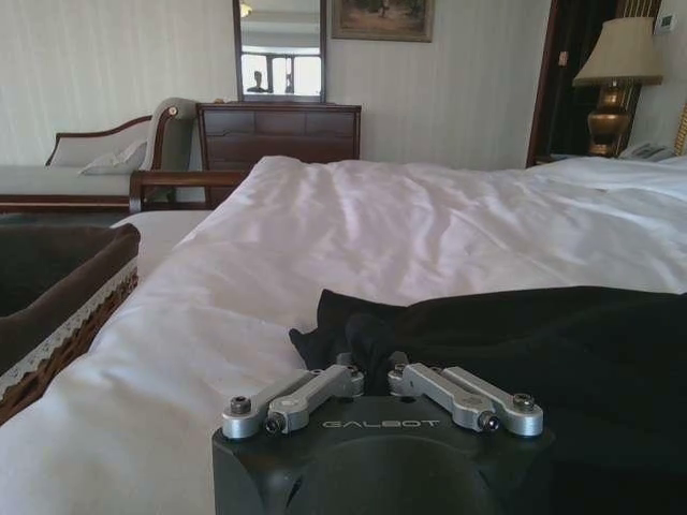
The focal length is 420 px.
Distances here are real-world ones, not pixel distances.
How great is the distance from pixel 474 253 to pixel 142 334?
44.5cm

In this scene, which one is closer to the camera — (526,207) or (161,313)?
(161,313)

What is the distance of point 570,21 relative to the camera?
10.663 ft

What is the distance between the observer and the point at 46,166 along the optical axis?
3067 millimetres

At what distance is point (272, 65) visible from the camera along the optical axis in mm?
3290

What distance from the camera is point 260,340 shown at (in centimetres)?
33.3

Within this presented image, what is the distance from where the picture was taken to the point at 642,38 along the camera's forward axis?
2.175m

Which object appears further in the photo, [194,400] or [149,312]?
[149,312]

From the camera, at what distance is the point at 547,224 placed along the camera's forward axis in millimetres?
774

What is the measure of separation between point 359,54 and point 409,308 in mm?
3419

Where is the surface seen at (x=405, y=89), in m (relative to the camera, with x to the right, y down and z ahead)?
(0.493, -1.429, 3.472)

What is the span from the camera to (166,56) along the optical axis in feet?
10.513

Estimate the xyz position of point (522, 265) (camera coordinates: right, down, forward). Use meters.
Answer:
(0.223, 0.003, 0.534)

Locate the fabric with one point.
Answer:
(354, 327)

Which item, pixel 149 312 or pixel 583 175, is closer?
pixel 149 312

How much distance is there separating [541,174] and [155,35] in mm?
2991

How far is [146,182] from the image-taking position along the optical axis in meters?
1.641

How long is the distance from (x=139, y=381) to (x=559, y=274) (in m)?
0.462
